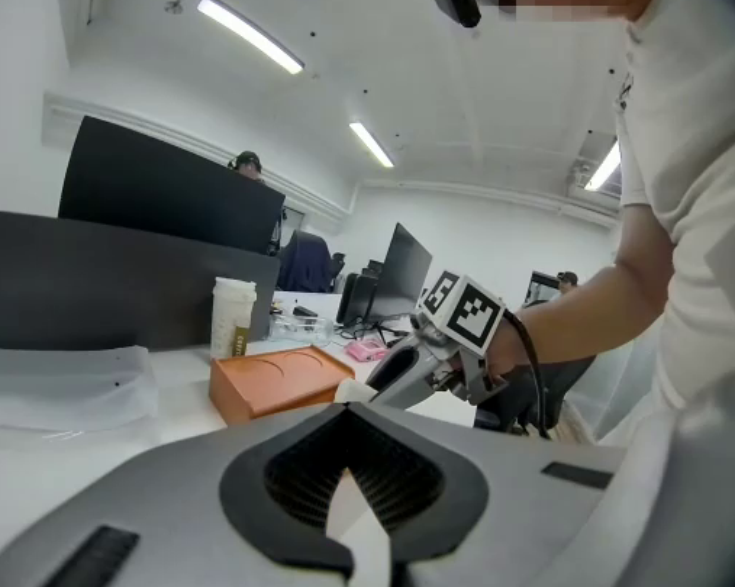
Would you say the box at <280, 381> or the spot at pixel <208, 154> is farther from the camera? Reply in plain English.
When the box at <280, 381> and the spot at pixel <208, 154> are compared by camera distance, the farther is the spot at pixel <208, 154>.

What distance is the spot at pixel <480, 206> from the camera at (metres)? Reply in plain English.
Seen from the camera, the spot at pixel <480, 206> lies at a depth of 3.612 metres.

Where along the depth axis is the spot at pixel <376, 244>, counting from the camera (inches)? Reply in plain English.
Seen from the camera, the spot at pixel <376, 244> lies at a depth of 175.8 inches.

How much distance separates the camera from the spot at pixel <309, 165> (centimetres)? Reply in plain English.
The spot at pixel <309, 165> sits 364.9 centimetres from the camera.

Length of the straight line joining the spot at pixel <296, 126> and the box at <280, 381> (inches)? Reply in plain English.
As the crow flies, the spot at pixel <296, 126> to the box at <280, 381> is 169.9 inches.

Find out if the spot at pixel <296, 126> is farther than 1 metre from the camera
yes

